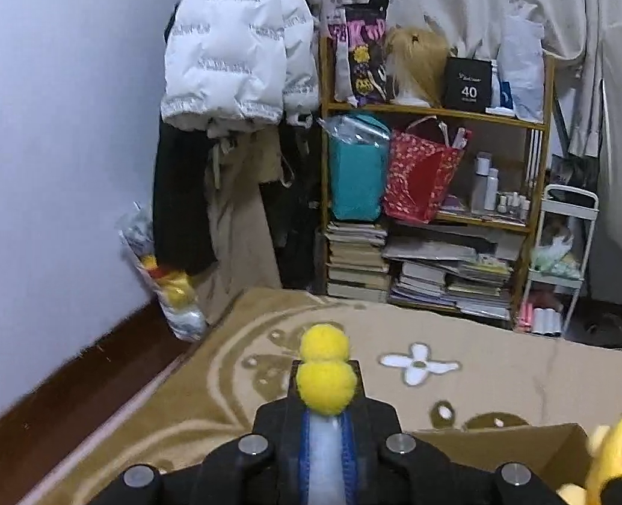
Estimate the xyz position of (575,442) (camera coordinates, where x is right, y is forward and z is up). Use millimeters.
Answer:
(225, 225, -158)

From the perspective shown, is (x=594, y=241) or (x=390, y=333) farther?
(x=594, y=241)

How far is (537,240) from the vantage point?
3.288 feet

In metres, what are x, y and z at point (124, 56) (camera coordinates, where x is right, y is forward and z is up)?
(-0.612, 0.986, 0.650)

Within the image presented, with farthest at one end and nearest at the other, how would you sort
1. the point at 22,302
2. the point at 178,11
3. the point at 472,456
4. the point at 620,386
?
the point at 22,302 → the point at 178,11 → the point at 620,386 → the point at 472,456

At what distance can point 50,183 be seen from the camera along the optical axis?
85.9 centimetres

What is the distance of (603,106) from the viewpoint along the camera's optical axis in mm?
842

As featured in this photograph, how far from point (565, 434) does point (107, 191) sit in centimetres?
123.9

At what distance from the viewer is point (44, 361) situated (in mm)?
889

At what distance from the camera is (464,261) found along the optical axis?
3.768 ft

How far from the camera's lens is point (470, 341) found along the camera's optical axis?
0.531 metres

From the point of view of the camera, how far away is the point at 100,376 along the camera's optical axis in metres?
1.080

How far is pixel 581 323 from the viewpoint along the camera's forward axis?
1.185 m

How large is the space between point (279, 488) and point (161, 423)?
0.411 meters

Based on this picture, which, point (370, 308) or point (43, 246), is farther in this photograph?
point (43, 246)

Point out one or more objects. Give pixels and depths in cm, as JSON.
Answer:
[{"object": "box", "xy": [511, 443], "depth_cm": 24.4}]

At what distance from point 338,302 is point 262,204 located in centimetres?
59.7

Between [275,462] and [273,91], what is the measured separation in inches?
34.46
